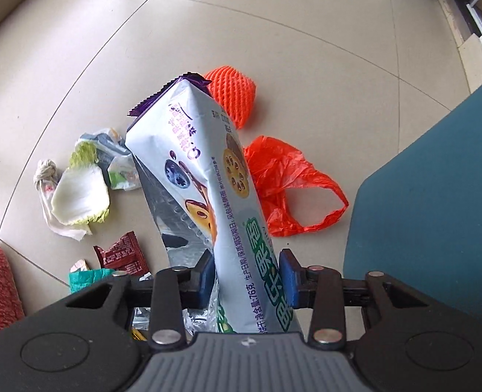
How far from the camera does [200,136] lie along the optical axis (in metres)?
0.12

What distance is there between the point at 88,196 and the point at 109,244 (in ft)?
0.23

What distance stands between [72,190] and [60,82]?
229mm

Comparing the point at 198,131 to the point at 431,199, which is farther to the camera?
the point at 431,199

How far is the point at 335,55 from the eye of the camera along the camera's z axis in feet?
1.57

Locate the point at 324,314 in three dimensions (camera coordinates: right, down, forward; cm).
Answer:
(2.3, 3.3, 6.9)

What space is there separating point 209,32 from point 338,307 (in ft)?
1.71

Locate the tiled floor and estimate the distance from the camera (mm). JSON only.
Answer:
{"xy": [287, 18], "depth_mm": 491}

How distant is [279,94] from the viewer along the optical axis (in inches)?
16.93

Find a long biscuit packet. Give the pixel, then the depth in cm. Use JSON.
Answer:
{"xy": [206, 180], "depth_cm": 12.0}

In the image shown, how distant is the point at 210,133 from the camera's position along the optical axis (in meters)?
0.13

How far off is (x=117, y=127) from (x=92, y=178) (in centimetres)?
9.3

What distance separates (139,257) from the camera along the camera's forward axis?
1.081 ft

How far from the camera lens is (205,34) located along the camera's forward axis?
1.471ft

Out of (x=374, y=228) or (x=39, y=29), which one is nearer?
(x=374, y=228)

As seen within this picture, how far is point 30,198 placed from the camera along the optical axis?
0.33 metres

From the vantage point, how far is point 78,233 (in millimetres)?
307

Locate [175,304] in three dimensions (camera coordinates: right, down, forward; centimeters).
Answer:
(-1.9, 3.2, 7.6)
